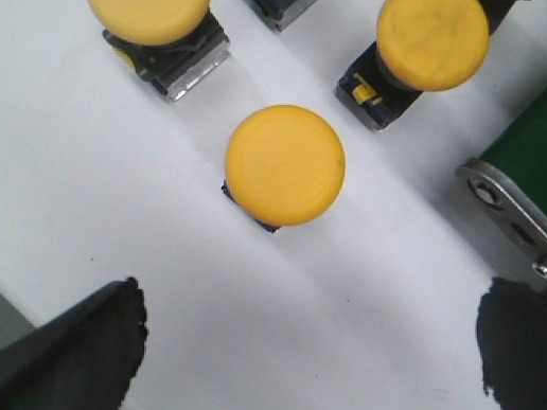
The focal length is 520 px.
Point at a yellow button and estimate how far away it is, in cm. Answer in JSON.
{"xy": [150, 4], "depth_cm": 16.0}
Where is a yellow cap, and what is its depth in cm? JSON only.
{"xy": [433, 22], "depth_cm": 17.1}
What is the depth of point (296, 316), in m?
0.23
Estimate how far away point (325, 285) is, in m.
0.24
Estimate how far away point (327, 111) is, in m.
0.24
